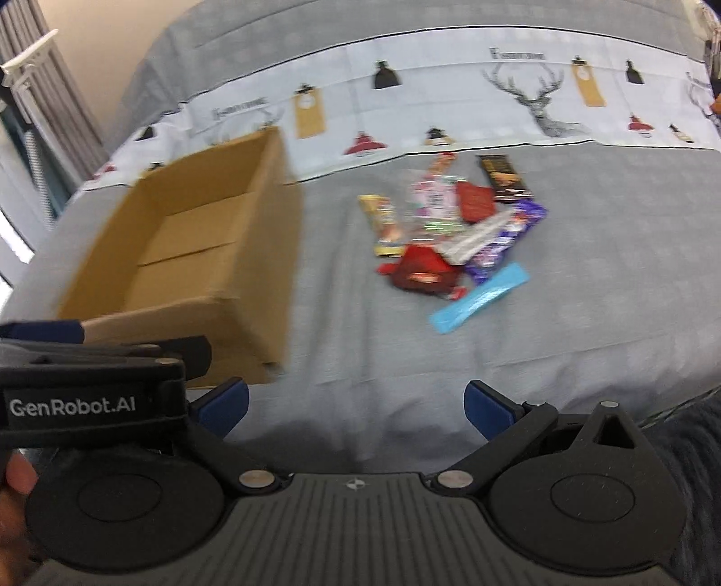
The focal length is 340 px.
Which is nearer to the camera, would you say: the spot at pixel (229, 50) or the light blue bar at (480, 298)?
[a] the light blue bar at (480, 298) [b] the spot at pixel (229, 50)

[a] the light blue bar at (480, 298)

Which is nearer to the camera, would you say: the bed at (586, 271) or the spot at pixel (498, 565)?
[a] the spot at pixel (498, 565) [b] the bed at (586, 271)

[a] the spot at pixel (498, 565)

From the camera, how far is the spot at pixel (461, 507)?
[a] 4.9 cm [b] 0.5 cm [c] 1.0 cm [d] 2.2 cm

[a] 4.9 cm

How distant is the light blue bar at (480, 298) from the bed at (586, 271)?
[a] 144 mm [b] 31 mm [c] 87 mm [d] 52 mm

[a] 144 mm

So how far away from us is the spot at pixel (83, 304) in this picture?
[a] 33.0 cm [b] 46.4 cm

[a] 33.0 cm

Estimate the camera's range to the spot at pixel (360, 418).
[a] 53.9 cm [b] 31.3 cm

[b] 31.3 cm

